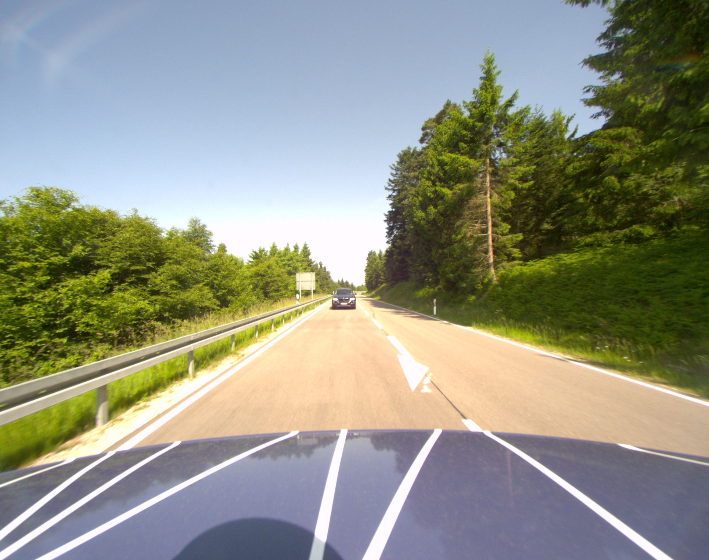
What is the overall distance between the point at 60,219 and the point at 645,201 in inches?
1010

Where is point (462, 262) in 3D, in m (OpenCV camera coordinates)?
(7.77, -1.20, 20.58)

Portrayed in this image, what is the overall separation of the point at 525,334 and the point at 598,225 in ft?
28.3

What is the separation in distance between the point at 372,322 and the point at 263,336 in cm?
633

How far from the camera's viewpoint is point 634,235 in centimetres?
1385

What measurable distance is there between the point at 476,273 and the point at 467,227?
9.64ft

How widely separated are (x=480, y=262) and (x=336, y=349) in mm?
13095

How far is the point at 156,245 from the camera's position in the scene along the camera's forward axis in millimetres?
14278

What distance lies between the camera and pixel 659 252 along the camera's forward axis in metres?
12.8

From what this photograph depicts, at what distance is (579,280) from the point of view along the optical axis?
11535 millimetres

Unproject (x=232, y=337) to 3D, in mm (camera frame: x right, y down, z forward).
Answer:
(-3155, 1472, 6959)

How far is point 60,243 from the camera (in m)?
10.9

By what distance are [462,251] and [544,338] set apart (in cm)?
798

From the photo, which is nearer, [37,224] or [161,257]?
[37,224]

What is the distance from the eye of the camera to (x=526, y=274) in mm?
15779

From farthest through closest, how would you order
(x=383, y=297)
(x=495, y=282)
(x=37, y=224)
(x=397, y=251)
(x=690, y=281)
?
(x=383, y=297) > (x=397, y=251) > (x=495, y=282) > (x=37, y=224) > (x=690, y=281)

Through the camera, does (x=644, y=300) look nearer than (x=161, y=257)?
Yes

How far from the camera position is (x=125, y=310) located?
963cm

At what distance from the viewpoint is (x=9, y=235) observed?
939 cm

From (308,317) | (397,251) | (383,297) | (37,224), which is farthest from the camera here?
(383,297)

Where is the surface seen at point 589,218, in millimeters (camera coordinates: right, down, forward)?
(12741, -3326, 15797)

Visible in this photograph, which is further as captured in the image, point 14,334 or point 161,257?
point 161,257

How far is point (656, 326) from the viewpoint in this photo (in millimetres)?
7101
